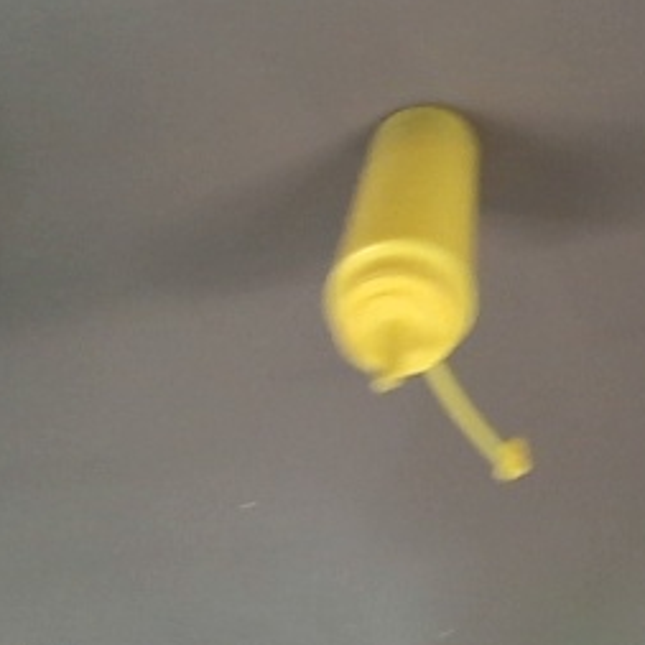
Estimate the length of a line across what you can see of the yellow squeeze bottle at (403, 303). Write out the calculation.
Actual size ≈ 4.8 cm
Edge pixels: (328, 316), (474, 291)
Size in pixels = √((474 - 328)² + (316 - 291)²) = 148 px
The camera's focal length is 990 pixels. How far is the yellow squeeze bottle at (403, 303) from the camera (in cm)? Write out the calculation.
Depth = focal length · actual size / size in pixels = 990 · 4.8 / 148 = 32.1 cm
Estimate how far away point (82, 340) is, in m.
0.502
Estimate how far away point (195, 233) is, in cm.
46.6
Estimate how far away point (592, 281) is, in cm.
46.9
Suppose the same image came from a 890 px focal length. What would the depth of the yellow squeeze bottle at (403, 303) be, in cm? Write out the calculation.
Depth = focal length · actual size / size in pixels = 890 · 4.8 / 148 = 28.9 cm
